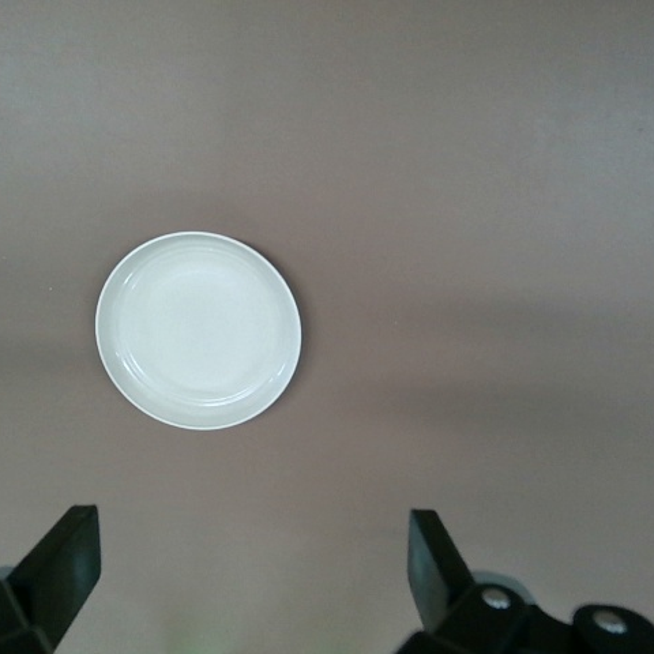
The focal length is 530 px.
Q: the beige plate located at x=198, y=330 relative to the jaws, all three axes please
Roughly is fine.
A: left 81 mm; up 16 mm; forward 369 mm
